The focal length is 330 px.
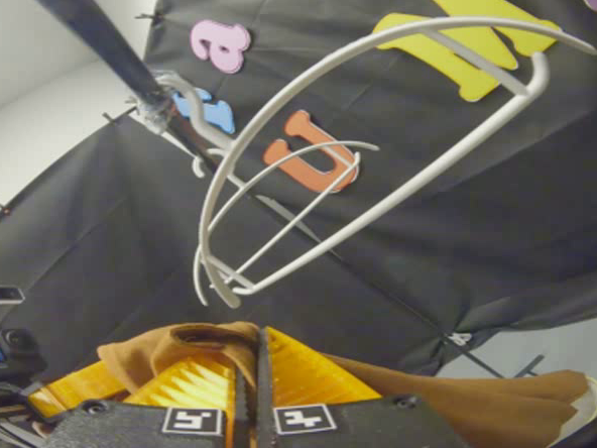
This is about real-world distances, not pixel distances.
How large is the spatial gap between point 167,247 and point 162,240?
0.120ft

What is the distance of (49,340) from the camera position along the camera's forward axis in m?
0.94

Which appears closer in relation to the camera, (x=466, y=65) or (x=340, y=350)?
(x=466, y=65)

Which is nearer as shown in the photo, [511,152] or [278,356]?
[278,356]

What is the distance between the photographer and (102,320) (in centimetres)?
110.6

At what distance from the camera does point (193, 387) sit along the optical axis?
0.09m

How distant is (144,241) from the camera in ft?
3.83

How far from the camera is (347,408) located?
73 millimetres

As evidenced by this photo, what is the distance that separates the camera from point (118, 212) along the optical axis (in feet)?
3.69

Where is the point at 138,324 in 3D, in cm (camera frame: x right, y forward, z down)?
(-65.7, 116.6, 48.7)

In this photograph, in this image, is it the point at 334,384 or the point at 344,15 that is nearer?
the point at 334,384

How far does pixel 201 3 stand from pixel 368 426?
96.7 centimetres

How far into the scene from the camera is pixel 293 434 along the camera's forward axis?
0.06 meters

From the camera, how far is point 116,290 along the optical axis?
1.20 m

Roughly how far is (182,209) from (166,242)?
0.648 feet

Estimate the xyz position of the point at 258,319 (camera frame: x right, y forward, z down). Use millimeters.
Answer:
(-140, 1139, 403)

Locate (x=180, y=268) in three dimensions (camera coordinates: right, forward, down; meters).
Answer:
(-0.454, 1.166, 0.199)

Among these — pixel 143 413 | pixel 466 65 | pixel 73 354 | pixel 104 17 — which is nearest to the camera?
pixel 143 413

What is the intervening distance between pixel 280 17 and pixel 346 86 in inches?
9.98

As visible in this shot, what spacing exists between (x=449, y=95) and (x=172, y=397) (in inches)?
29.89

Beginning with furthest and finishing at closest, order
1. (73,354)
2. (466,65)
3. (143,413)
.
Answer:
(73,354) → (466,65) → (143,413)

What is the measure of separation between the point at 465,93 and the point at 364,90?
0.24 metres

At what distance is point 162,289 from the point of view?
1.25 m
